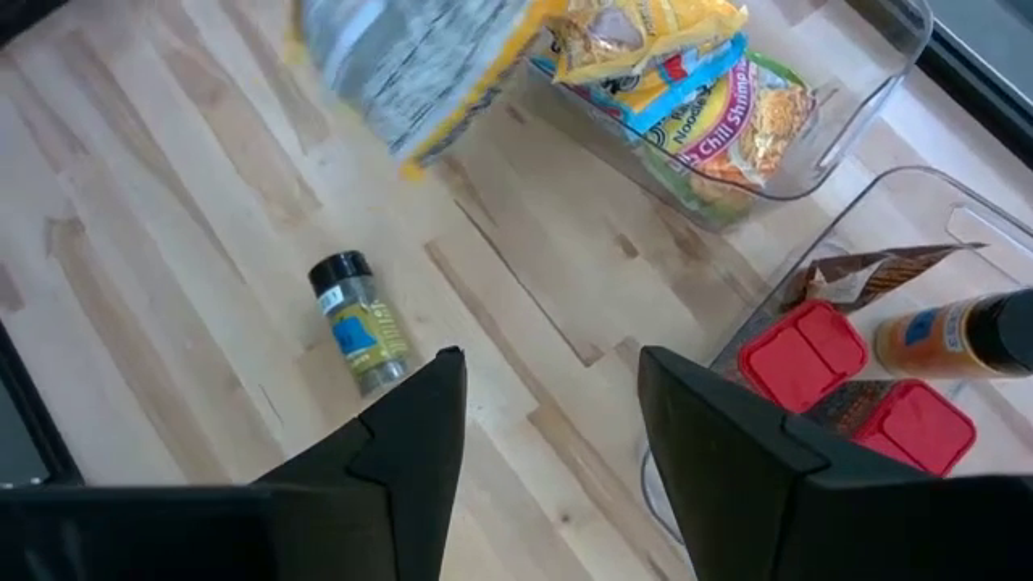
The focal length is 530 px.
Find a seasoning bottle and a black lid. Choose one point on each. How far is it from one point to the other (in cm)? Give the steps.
Seasoning bottle: pixel (962, 339), depth ≈ 29.1 cm
Black lid: pixel (346, 265), depth ≈ 37.8 cm
Gap across the image ≈ 37.5 cm
Depth gap = 37.8 - 29.1 = 8.7 cm
Straight-line distance = sqrt(gap across the image^2 + depth gap^2) = sqrt(37.5^2 + 8.7^2) = 38.5 cm
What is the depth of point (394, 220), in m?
0.426
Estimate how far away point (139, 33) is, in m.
0.482
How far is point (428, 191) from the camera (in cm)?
42.8
